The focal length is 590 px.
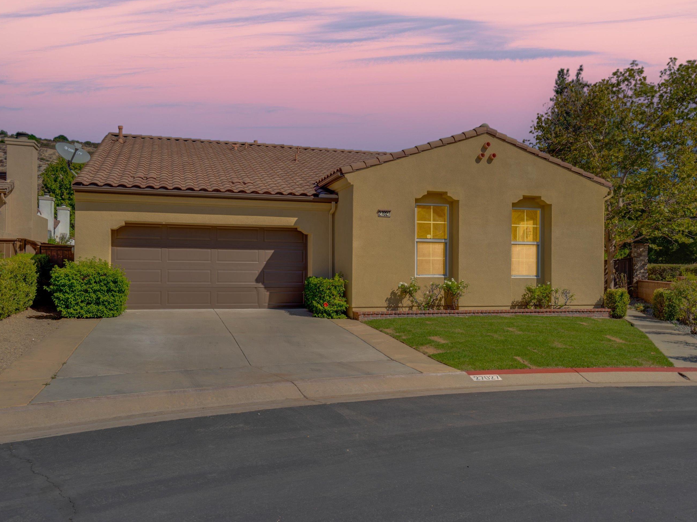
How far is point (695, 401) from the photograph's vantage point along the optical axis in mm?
8579

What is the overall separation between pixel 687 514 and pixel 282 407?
4.69 metres

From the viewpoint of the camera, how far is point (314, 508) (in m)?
4.55

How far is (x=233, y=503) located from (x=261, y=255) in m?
12.4

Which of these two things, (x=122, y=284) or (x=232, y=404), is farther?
(x=122, y=284)

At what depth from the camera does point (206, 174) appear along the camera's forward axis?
1714 cm

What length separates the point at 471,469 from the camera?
545 cm

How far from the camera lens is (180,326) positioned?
516 inches

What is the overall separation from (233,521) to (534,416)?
14.6 ft

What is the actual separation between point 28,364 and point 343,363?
16.5 ft

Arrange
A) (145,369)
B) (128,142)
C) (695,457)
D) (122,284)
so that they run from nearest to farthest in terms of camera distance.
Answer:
(695,457) → (145,369) → (122,284) → (128,142)

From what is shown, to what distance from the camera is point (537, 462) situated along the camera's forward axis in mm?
5650

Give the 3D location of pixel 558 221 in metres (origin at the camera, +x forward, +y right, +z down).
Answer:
(16.49, 5.88, -1.12)

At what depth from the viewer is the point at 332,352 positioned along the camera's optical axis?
11.0m

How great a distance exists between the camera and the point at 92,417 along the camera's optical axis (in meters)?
7.07

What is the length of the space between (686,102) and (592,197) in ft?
22.0

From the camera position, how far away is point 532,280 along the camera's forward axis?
16.6 meters

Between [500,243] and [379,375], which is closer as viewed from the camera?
[379,375]

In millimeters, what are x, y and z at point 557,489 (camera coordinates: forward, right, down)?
(4982, 1771, 1937)

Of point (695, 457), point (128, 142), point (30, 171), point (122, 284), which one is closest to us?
point (695, 457)

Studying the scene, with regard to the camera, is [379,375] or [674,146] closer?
[379,375]

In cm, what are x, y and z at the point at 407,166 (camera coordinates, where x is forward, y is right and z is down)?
(1539, 155, -248)

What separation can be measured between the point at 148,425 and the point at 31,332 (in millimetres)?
6619
